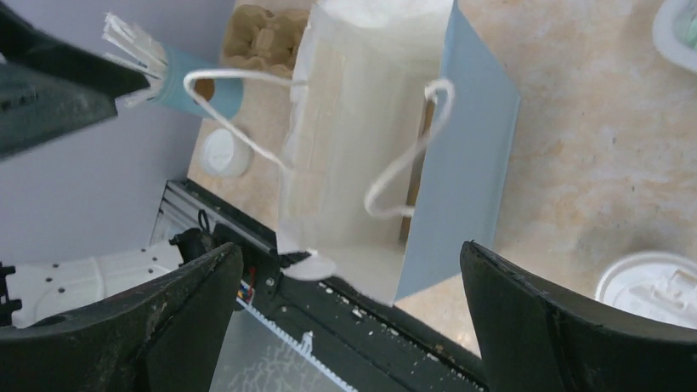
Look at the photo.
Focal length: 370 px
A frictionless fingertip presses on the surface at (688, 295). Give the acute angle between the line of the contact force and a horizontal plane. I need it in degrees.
78 degrees

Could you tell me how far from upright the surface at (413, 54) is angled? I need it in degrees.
5 degrees

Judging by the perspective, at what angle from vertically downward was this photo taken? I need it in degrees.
34 degrees

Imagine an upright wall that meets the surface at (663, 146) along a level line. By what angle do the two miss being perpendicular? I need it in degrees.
0 degrees

